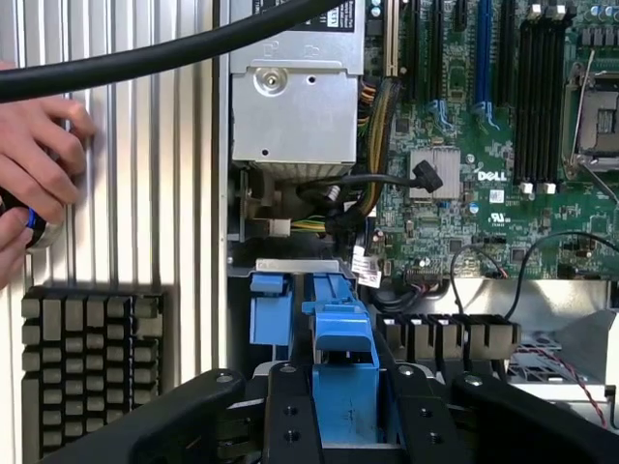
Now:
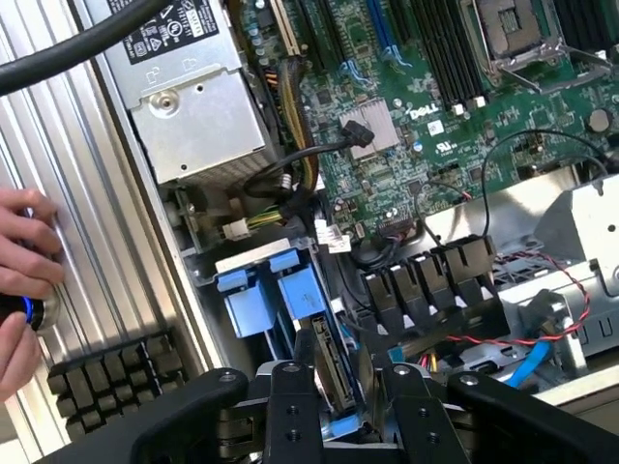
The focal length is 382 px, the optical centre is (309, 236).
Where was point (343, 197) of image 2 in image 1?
[384, 230]
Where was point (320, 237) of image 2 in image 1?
[355, 264]
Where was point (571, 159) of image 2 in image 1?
[610, 275]
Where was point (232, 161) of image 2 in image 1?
[312, 164]
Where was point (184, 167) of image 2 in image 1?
[265, 153]
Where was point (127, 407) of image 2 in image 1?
[91, 356]
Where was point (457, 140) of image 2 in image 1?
[513, 216]
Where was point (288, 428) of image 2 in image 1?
on the gripper
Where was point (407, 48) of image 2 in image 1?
[498, 110]
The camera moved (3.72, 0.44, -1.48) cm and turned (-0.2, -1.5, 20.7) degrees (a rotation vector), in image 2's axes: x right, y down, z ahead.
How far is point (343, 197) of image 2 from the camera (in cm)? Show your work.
In image 1: (384, 230)
Lens distortion: small
Corrected for the turn = (384, 230) rotated by (0.2, 1.5, -20.7) degrees = (387, 201)
Shift in x = 387 - 343 = 44 px
Pixels from centre = 387 - 309 = 78 px
Depth = (focal length · move right - pixels from centre · move ahead) / shift = (382 · 3.72 - 78 · (-1.48)) / 44 = (1421.04 - (-115.44)) / 44 = 1536.48 / 44 = 34.9 cm
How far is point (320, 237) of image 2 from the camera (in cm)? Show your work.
In image 1: (355, 264)
Lens distortion: small
Corrected for the turn = (355, 264) rotated by (0.2, 1.5, -20.7) degrees = (372, 243)
Shift in x = 372 - 320 = 52 px
Pixels from centre = 372 - 309 = 63 px
Depth = (focal length · move right - pixels from centre · move ahead) / shift = (382 · 3.72 - 63 · (-1.48)) / 52 = (1421.04 - (-93.24)) / 52 = 1514.28 / 52 = 29.1 cm
